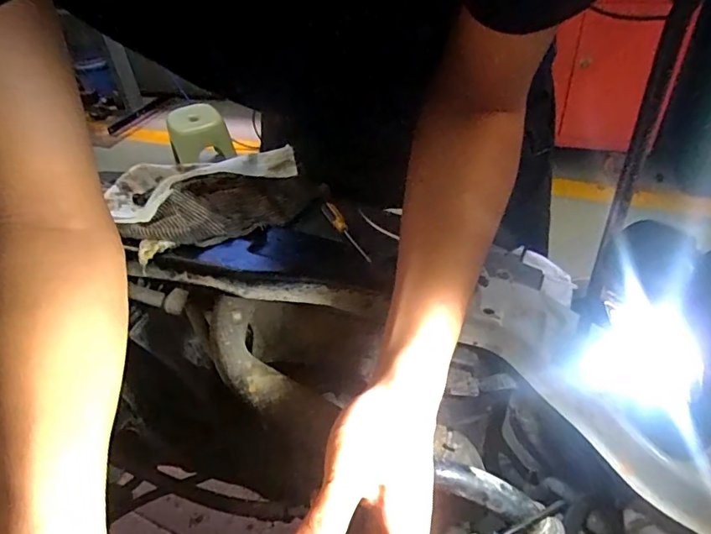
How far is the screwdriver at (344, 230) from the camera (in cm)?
53.8
